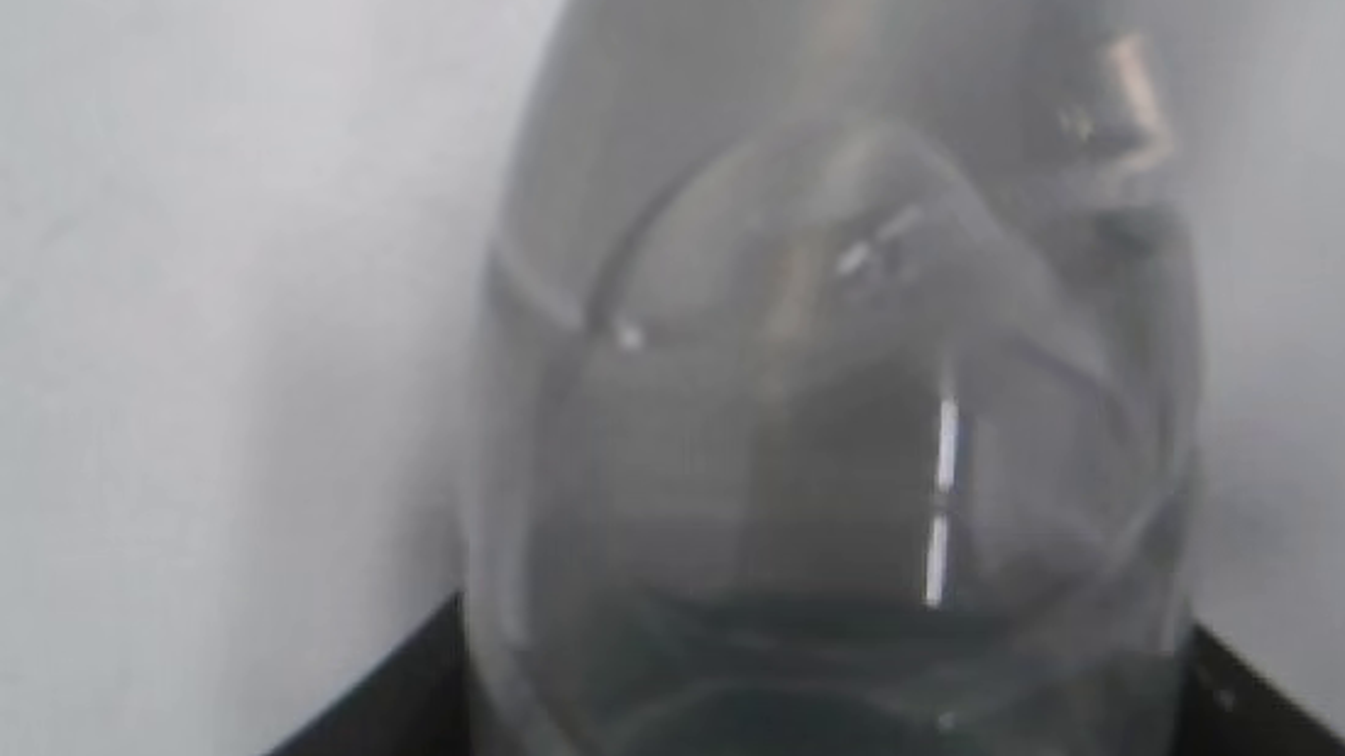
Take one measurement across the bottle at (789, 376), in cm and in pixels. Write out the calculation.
Real size ≈ 7.6 cm
Edges: (478, 376), (1199, 376)
Size in pixels = 1199 - 478 = 721 px
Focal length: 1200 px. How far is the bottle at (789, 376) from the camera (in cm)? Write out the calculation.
Depth = focal length × real size / size in pixels = 1200 × 7.6 / 721 = 12.6 cm
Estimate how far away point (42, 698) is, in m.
0.14
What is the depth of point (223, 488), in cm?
13.1
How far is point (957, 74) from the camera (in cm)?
11.7
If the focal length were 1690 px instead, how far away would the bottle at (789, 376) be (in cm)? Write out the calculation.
Depth = focal length × real size / size in pixels = 1690 × 7.6 / 721 = 17.8 cm
